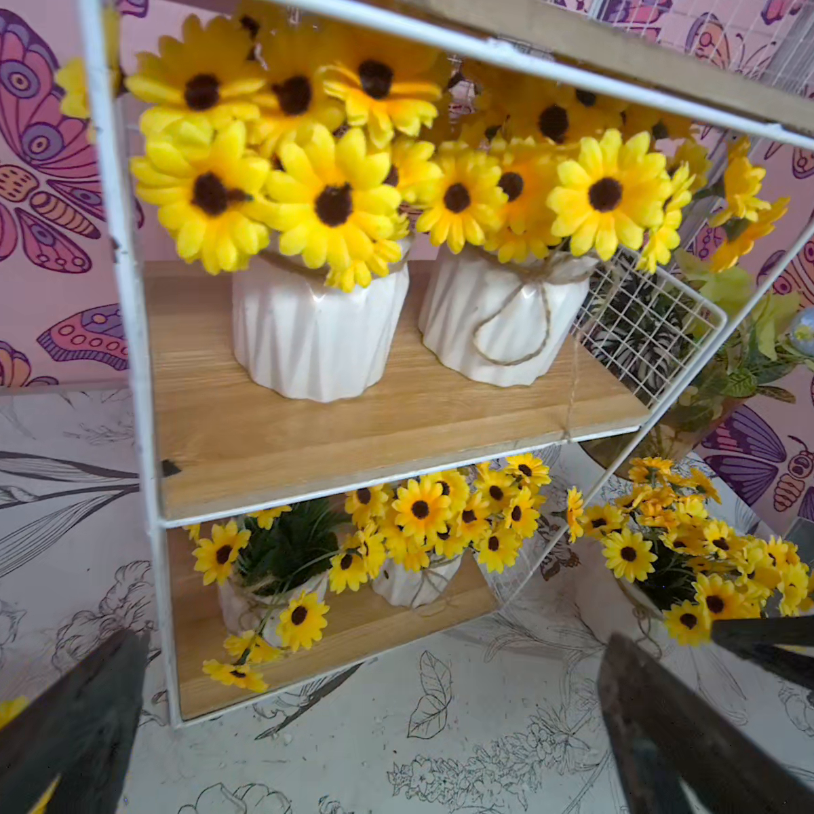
depth reading for the sunflower pot at (500,312) (centimeters) = 25.0
the rack at (211,453) observed depth (centimeters) = 20.5
end effector lateral offset to the sunflower pot at (500,312) (centimeters) = 7.0 right
